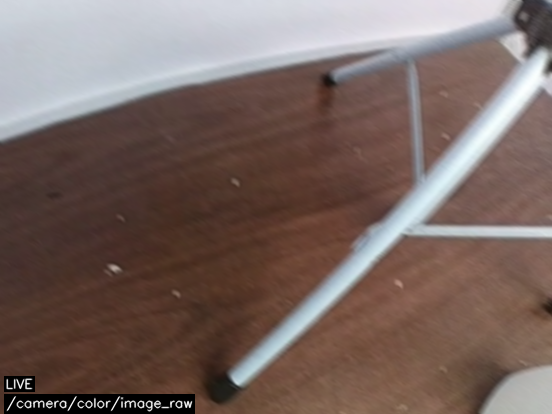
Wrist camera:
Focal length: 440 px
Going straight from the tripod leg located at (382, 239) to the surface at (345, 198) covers 19.1 cm.
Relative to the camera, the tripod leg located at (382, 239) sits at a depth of 24.6 cm.
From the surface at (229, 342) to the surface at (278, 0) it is 37.3 cm.
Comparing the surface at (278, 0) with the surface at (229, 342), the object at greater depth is the surface at (278, 0).
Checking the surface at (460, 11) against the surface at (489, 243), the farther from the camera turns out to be the surface at (460, 11).
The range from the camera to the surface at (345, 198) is 43.5 cm.
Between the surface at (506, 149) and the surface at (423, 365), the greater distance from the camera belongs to the surface at (506, 149).
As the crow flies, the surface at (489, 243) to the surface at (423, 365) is 17.0 cm.
